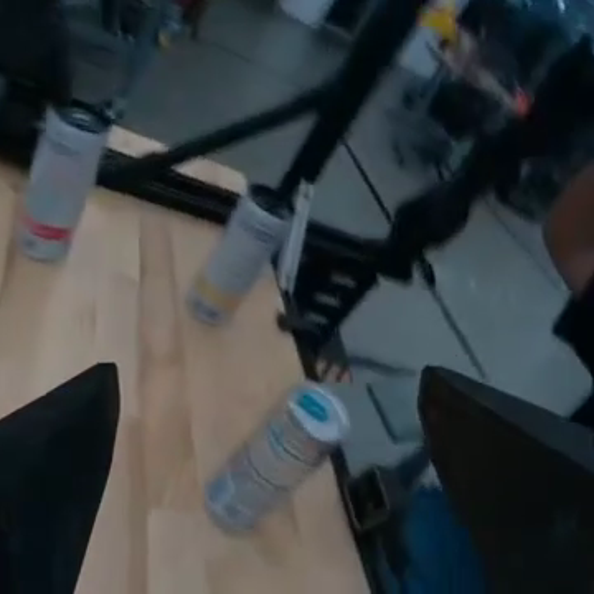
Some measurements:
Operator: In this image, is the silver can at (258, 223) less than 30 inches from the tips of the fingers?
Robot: yes
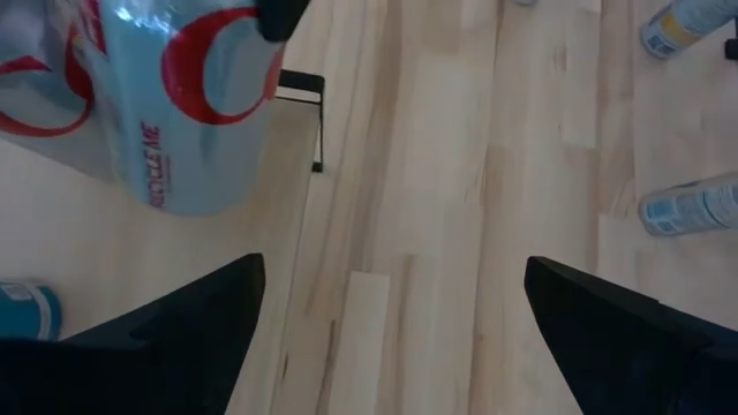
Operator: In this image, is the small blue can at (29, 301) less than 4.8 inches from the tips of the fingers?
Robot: no
